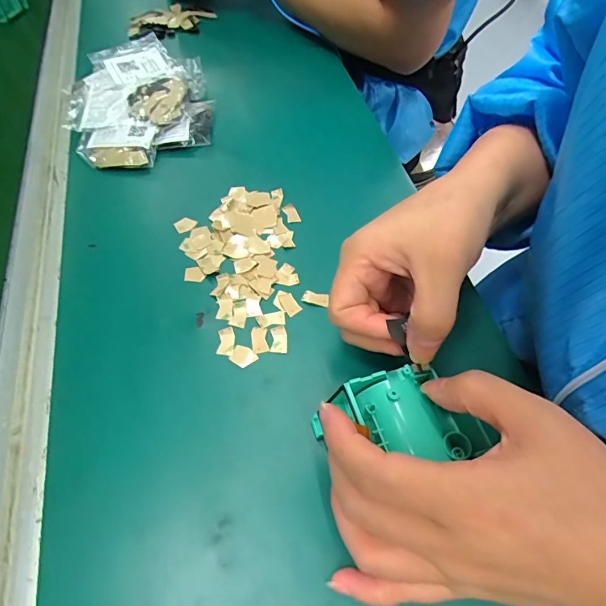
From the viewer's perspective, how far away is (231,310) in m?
0.302

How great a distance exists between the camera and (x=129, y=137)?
392 mm

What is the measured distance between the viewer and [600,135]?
0.192 metres

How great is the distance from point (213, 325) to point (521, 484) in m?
0.205

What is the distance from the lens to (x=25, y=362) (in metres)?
0.277

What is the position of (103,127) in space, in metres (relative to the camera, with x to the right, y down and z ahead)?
(-0.187, -0.165, 0.396)

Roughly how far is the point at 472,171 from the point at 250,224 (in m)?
0.176

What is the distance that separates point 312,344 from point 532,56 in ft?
0.936

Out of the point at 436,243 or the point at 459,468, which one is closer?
the point at 459,468

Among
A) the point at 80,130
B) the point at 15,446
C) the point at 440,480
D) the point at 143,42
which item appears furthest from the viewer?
the point at 143,42

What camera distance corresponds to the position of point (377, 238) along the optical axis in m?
0.238

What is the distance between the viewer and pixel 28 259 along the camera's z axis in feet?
1.083

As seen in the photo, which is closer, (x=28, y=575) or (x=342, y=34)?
(x=28, y=575)

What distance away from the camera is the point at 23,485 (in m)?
0.235

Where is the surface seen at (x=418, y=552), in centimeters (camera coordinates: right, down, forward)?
(4.9, 10.6, 17.9)

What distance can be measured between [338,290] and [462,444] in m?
0.105

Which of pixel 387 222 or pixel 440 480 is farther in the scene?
pixel 387 222

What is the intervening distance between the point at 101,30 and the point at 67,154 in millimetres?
378

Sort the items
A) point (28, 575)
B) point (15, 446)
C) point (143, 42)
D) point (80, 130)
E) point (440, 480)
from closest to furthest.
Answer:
1. point (440, 480)
2. point (28, 575)
3. point (15, 446)
4. point (80, 130)
5. point (143, 42)

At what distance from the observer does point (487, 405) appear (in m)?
0.192

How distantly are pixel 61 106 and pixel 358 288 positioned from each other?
39.1 cm

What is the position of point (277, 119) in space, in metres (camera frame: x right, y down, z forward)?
(-0.032, -0.230, 0.528)

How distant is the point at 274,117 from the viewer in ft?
1.719
